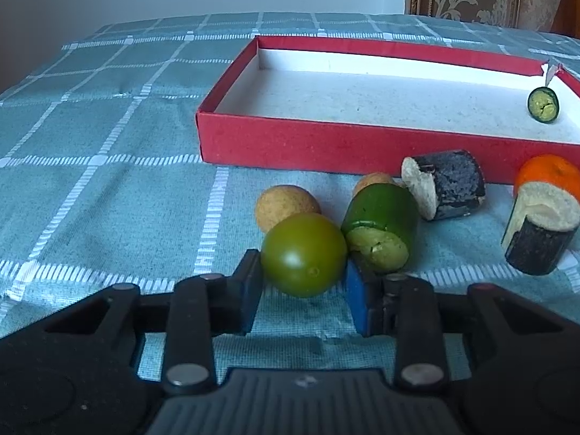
Q: The round green fruit near (303, 254) stays put; if you carried the teal woven cloth near (79, 184) there, would you move it right or left across the image?
A: right
Q: Compared to the round green fruit near (303, 254), is the teal woven cloth near (79, 184) down or up on screen?
A: up
Q: With the camera as the reference point, is the round green fruit near (303, 254) closer or farther than the teal woven cloth near (79, 184)?
A: closer
Q: Quick one: the round green fruit near (303, 254) narrower than 2 centimeters?
A: No.
